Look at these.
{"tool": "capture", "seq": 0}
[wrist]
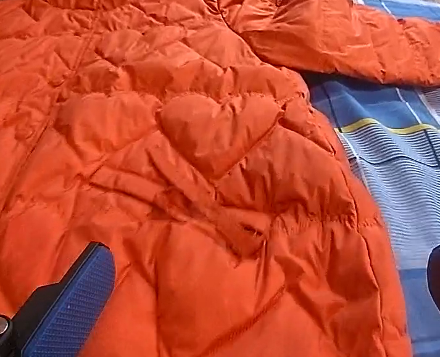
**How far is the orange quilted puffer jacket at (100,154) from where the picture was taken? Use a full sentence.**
The orange quilted puffer jacket at (100,154) is at a depth of 27.0 cm.

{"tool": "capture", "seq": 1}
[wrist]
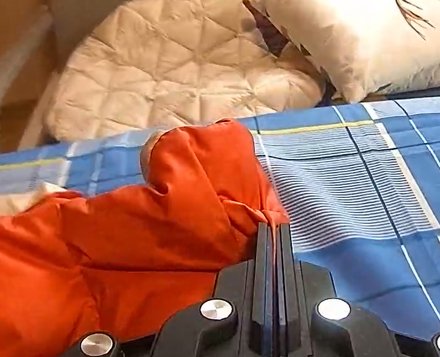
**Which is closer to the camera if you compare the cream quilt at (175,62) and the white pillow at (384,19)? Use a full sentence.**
Of the two, the cream quilt at (175,62) and the white pillow at (384,19), the one nearest the camera is the white pillow.

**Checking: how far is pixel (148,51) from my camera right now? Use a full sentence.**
From where the picture was taken, pixel (148,51) is about 73.7 cm away.

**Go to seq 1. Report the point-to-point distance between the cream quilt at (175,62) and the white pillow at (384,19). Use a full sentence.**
A string stretched from the cream quilt at (175,62) to the white pillow at (384,19) would measure 42.1 cm.

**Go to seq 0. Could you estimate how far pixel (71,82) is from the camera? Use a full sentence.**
The distance between the lens and pixel (71,82) is 33.6 cm.

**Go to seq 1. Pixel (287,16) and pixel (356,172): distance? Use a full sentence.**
The actual distance between pixel (287,16) and pixel (356,172) is close to 42.9 cm.

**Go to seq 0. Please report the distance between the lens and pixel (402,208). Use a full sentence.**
Pixel (402,208) sits 26.6 cm from the camera.

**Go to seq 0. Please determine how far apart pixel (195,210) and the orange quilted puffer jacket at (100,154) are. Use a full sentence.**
The vector from pixel (195,210) to the orange quilted puffer jacket at (100,154) has a length of 8.9 cm.

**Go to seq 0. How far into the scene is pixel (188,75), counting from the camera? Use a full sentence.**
Pixel (188,75) sits 33.0 cm from the camera.

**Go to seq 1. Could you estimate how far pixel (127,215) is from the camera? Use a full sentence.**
The estimated depth of pixel (127,215) from the camera is 13.5 cm.

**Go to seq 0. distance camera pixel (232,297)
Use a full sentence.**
Measured from the camera, pixel (232,297) is 19.0 cm away.

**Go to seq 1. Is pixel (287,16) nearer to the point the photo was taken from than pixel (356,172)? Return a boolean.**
false

